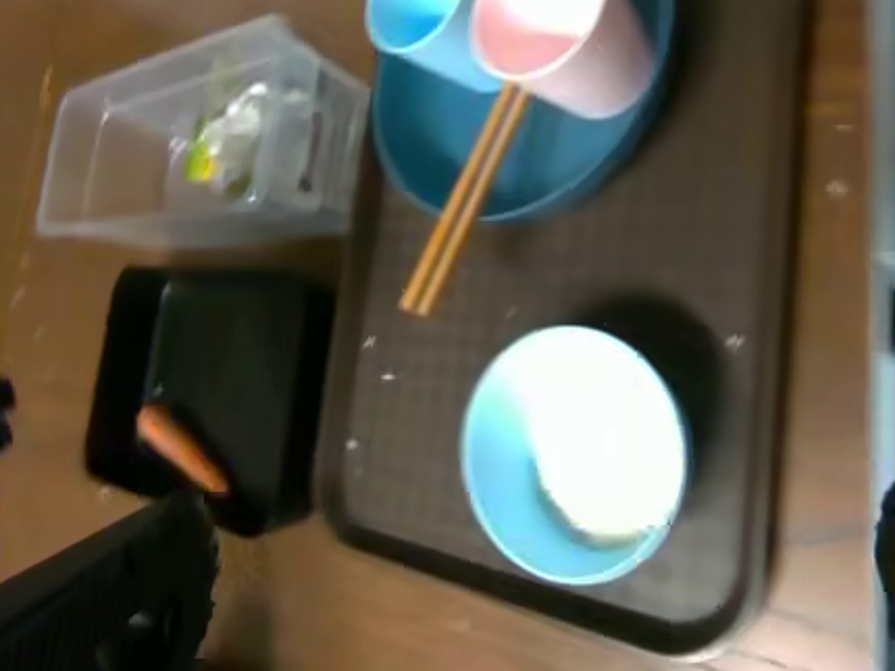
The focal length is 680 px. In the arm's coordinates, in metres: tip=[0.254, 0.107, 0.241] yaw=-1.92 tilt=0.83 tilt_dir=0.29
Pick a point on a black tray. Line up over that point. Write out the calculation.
Black tray: at (654, 265)
Going straight down, the gripper lands at: (840, 472)
Gap right in the image ≈ -0.083 m
Gap up in the image ≈ 0.105 m
Image right, in the arm's axes = (cos(yaw), sin(yaw)) = (cos(-1.92), sin(-1.92)) = (-0.342, -0.940)
Image up, in the arm's axes = (-sin(yaw), cos(yaw)) = (0.940, -0.342)
Move = gap right × image right + gap up × image up = -0.083 × (-0.342, -0.940) + 0.105 × (0.940, -0.342) = (0.127, 0.042) m
Goal = tip + move = (0.254, 0.107) + (0.127, 0.042) = (0.381, 0.149) m
Distance to move = √(0.127² + 0.042²) = 0.134 m
Already lined up (within 0.02 m)? 0.134 ≥ 0.02, so no
